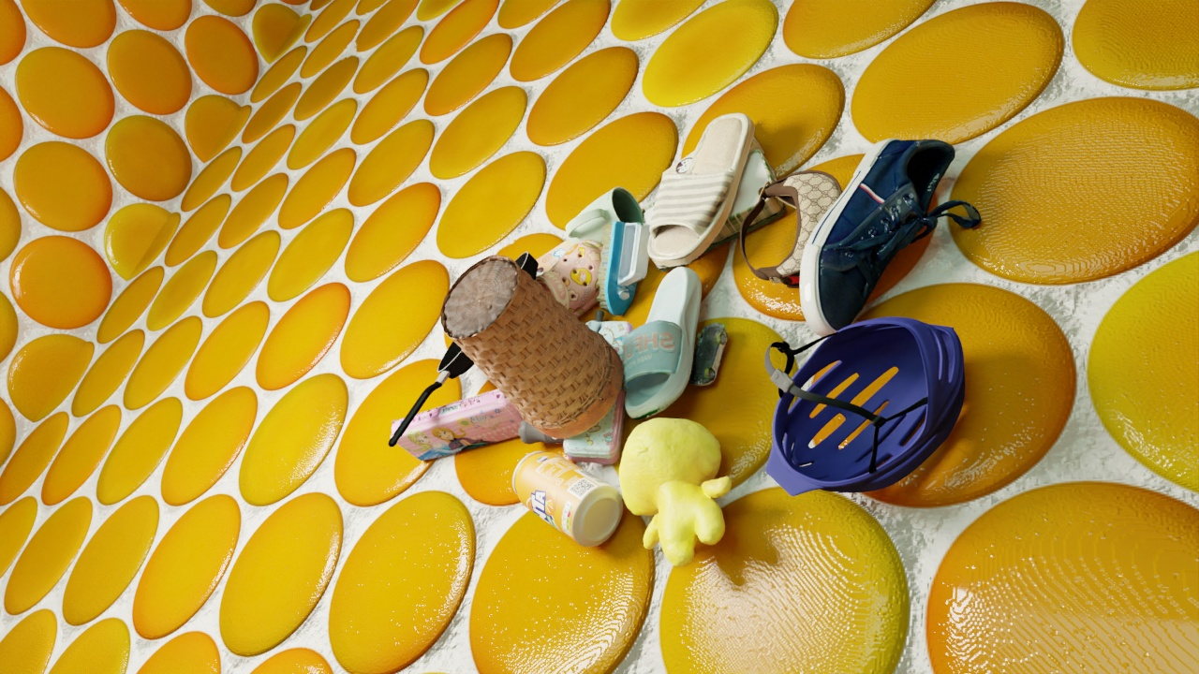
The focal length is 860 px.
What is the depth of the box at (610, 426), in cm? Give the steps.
Edge pixels: (605, 320), (591, 463)
Real size parallel to the image plane ≈ 19.3 cm
Size in pixels = sqrt((605 - 591)^2 + (463 - 320)^2) = 144 px
Depth = focal length * real size / size in pixels = 860 * 19.3 / 144 = 115.3 cm
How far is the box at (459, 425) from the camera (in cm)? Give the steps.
Edge pixels: (396, 444), (516, 410)
Real size parallel to the image plane ≈ 18.5 cm
Size in pixels = sqrt((516 - 396)^2 + (444 - 410)^2) = 125 px
Depth = focal length * real size / size in pixels = 860 * 18.5 / 125 = 127.3 cm
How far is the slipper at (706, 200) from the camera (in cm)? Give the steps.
Edge pixels: (726, 114), (670, 268)
Real size parallel to the image plane ≈ 23.4 cm
Size in pixels = sqrt((726 - 670)^2 + (268 - 114)^2) = 164 px
Depth = focal length * real size / size in pixels = 860 * 23.4 / 164 = 122.7 cm
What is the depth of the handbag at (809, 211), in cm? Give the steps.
Edge pixels: (812, 170), (760, 279)
Real size parallel to the image plane ≈ 15.5 cm
Size in pixels = sqrt((812 - 760)^2 + (279 - 170)^2) = 121 px
Depth = focal length * real size / size in pixels = 860 * 15.5 / 121 = 110.2 cm
